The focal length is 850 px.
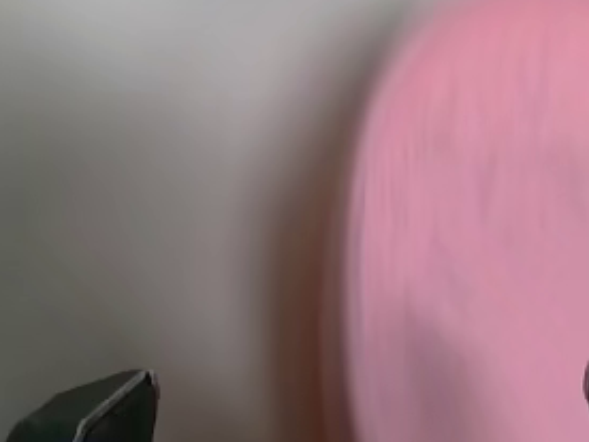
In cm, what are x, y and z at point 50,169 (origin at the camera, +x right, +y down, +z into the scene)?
(-3.4, -0.7, 11.7)

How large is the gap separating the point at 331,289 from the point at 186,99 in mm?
38

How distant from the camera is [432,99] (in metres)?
0.168

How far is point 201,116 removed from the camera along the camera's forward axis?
0.136 m

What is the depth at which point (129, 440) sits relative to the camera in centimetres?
8.4

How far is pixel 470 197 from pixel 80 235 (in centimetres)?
7.9

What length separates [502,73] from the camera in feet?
0.622

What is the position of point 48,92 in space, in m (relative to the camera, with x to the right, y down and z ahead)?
(-0.035, -0.018, 0.123)

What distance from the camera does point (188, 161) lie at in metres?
0.131

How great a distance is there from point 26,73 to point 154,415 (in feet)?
0.177

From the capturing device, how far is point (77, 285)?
11.3 cm

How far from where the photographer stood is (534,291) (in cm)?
16.3

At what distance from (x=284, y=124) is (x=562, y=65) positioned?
0.303 feet

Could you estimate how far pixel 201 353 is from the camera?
0.385 feet

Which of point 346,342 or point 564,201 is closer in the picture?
point 346,342

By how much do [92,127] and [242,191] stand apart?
25mm

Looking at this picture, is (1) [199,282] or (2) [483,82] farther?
(2) [483,82]

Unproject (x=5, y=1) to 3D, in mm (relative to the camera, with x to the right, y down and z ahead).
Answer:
(-42, -31, 126)

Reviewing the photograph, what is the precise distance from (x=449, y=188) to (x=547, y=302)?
0.030m

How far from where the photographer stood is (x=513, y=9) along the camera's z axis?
0.662 feet

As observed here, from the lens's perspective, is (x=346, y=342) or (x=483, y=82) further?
(x=483, y=82)
